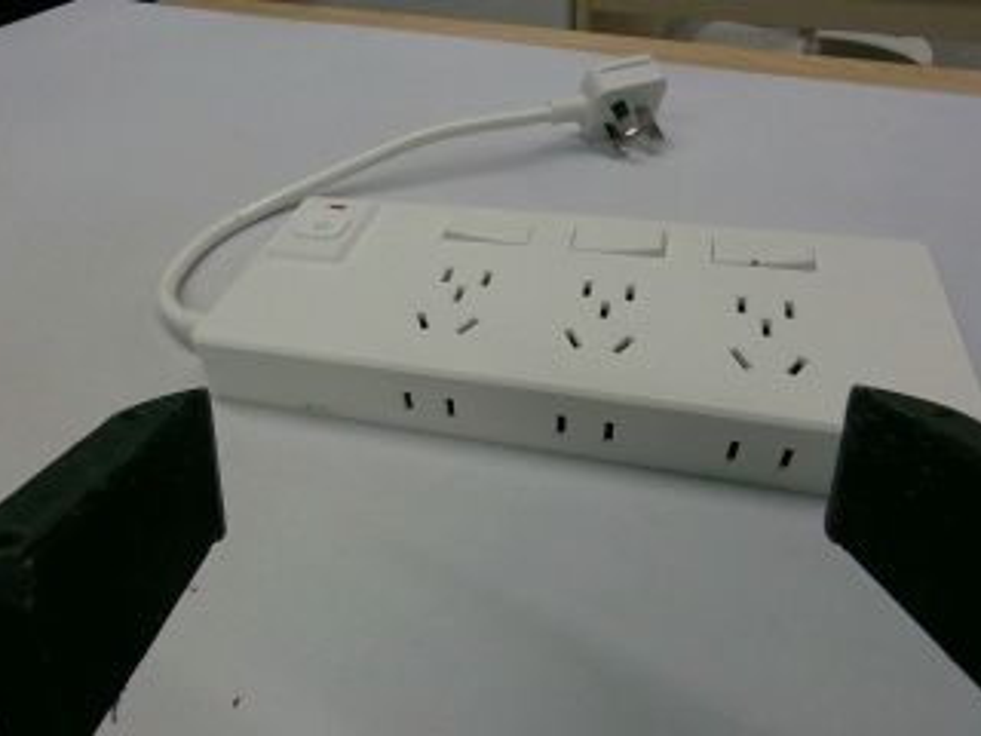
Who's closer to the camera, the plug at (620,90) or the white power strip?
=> white power strip
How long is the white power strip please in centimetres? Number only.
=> 20.9
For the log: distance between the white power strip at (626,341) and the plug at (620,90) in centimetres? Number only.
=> 16.5
